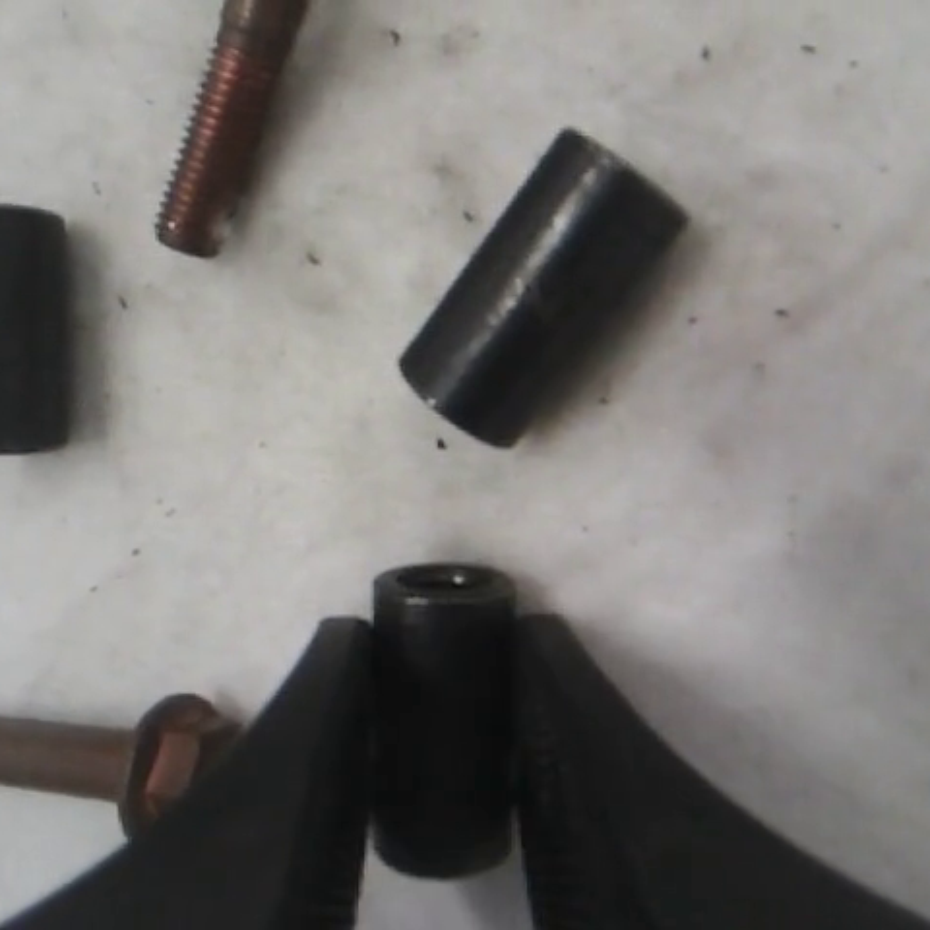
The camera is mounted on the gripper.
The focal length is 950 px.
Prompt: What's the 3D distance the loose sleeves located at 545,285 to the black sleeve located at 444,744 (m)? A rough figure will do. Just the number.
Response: 0.05

